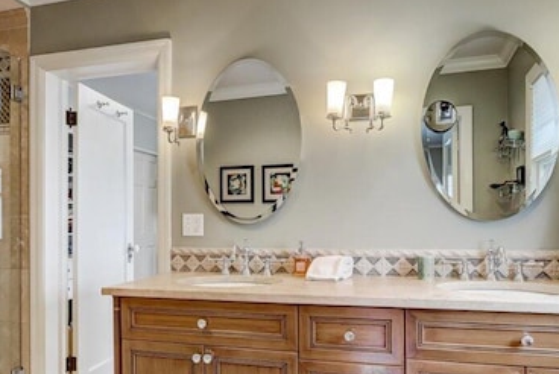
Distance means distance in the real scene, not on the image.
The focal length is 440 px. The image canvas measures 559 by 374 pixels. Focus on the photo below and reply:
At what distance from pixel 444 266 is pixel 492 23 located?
1126 mm

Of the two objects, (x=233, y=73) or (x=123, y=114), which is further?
(x=123, y=114)

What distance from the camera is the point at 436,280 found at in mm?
1955

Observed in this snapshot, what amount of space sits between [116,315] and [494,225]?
1.70 m

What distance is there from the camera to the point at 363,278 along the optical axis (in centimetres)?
201

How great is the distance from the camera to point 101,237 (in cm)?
298

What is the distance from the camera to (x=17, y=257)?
8.67 feet

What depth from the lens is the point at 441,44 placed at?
2.14m

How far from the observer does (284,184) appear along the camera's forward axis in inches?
89.1

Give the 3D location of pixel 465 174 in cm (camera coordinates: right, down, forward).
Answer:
(85, -5, 205)

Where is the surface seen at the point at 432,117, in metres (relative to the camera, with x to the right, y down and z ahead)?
(0.71, -0.32, 2.11)

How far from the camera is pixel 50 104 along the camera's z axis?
270cm

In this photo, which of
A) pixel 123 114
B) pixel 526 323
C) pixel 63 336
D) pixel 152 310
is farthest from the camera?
pixel 123 114

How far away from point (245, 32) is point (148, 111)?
8.42 feet

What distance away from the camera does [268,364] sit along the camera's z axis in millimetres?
1615

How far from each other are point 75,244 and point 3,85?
3.37 feet

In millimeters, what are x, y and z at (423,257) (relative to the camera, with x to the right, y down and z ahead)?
(652, 326, 2005)

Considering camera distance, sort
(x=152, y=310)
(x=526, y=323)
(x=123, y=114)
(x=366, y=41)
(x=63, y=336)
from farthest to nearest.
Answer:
(x=123, y=114) > (x=63, y=336) > (x=366, y=41) > (x=152, y=310) > (x=526, y=323)

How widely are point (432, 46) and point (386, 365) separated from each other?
1.47 metres

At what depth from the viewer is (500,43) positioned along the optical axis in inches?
81.3

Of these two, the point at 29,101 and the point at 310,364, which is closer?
the point at 310,364

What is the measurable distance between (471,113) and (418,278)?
0.80m
